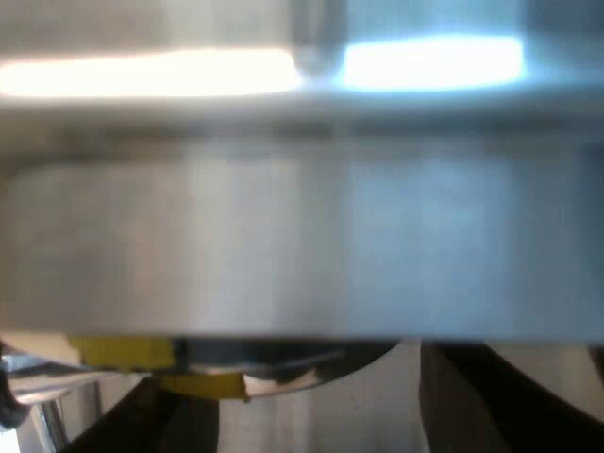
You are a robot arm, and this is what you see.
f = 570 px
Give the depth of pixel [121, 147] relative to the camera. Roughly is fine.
approximately 8 centimetres
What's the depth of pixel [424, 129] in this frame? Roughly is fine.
approximately 8 centimetres
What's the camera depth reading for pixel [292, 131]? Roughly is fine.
approximately 8 centimetres
